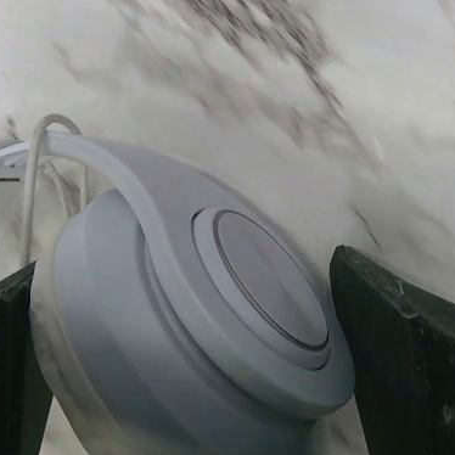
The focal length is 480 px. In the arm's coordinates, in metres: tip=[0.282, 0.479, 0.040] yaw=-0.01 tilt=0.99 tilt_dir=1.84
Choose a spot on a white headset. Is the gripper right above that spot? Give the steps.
White headset: at (133, 177)
Spot straight below the gripper: (204, 260)
Gap right in the image ≈ -0.001 m
Gap up in the image ≈ 0.023 m
Image right, in the arm's axes = (cos(yaw), sin(yaw)) = (cos(-0.01), sin(-0.01)) = (1.000, -0.010)
Image up, in the arm's axes = (-sin(yaw), cos(yaw)) = (0.010, 1.000)
Move = gap right × image right + gap up × image up = -0.001 × (1.000, -0.010) + 0.023 × (0.010, 1.000) = (-0.001, 0.023) m
Goal = tip + move = (0.282, 0.479) + (-0.001, 0.023) = (0.281, 0.502) m
Distance to move = √((-0.001)² + 0.023²) = 0.023 m
Lined up (within 0.02 m)? 0.023 ≥ 0.02, so no
